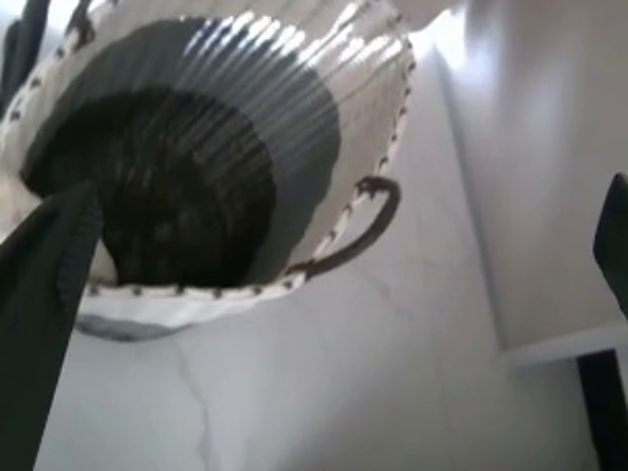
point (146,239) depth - 39 in.
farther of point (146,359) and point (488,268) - Point (488,268).
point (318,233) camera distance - 27 in.
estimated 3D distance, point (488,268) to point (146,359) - 27 in.
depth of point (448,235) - 51 in.
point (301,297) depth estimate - 43 in.
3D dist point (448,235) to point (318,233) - 26 in.
